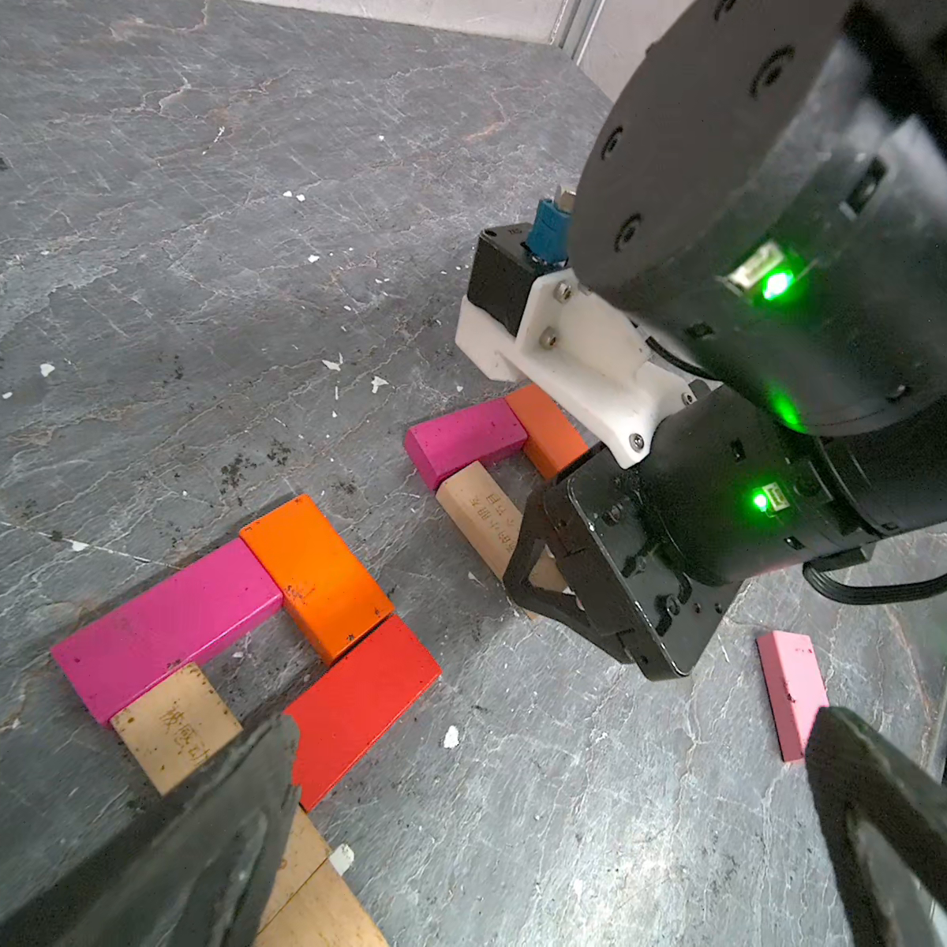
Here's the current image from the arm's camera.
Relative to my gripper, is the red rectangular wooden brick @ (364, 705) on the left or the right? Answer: Left
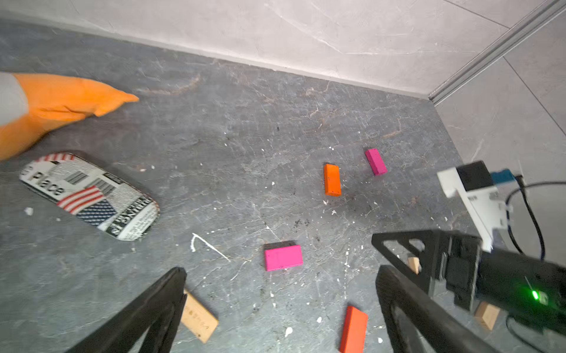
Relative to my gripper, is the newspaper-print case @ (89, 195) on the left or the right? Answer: Left
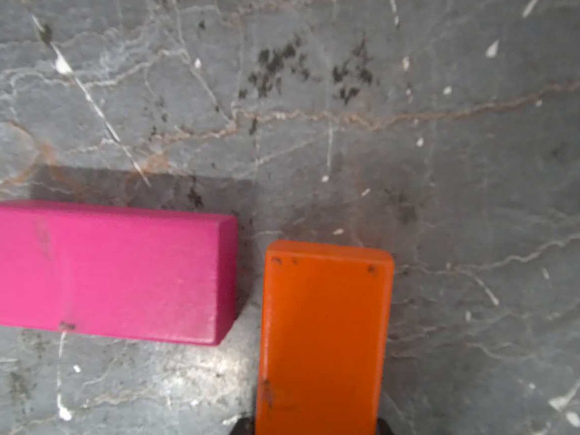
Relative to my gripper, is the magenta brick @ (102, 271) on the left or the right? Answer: Left
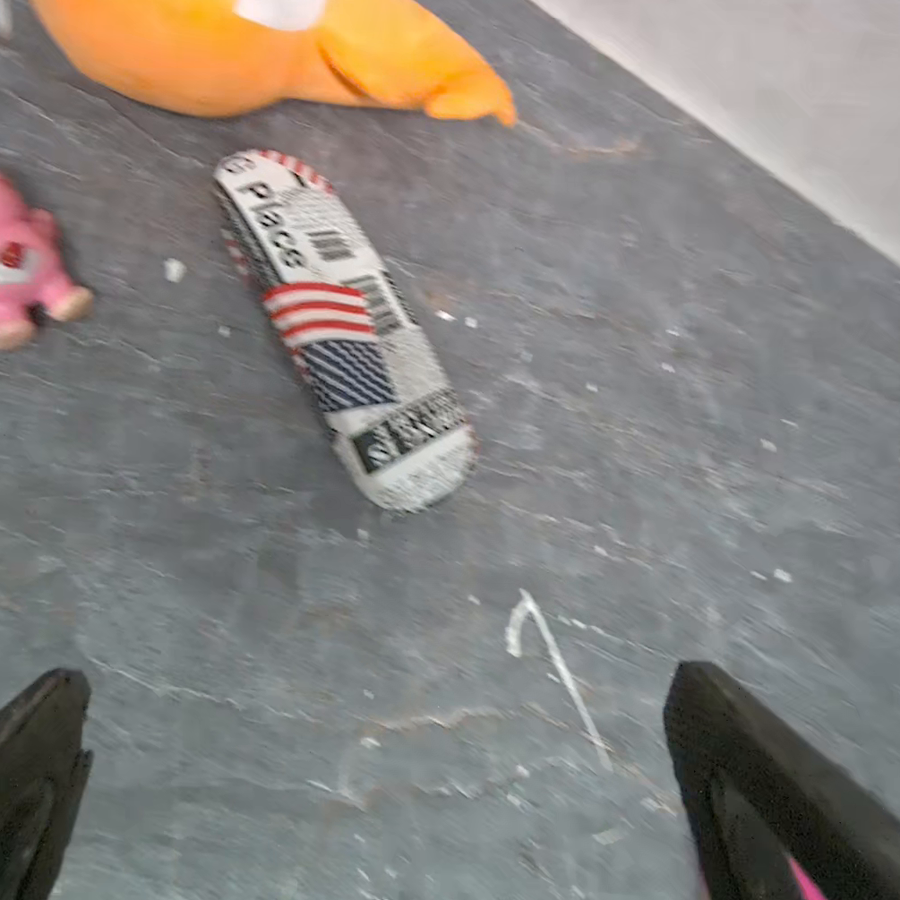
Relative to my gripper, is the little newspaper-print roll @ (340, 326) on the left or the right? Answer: Left
